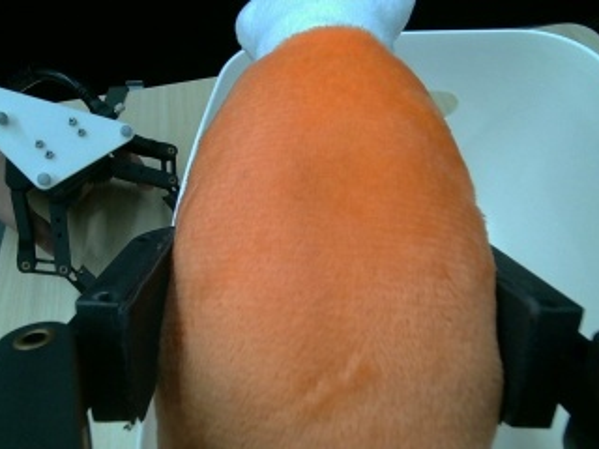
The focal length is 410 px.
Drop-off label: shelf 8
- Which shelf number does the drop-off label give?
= Shelf 8
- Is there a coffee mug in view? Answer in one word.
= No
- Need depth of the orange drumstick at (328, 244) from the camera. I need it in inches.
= 2.6
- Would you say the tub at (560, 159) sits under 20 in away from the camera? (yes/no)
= Yes
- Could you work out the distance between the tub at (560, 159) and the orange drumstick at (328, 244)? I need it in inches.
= 8.8
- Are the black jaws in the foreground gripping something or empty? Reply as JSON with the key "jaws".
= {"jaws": "gripping something"}
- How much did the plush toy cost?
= Can't tell from the photo.
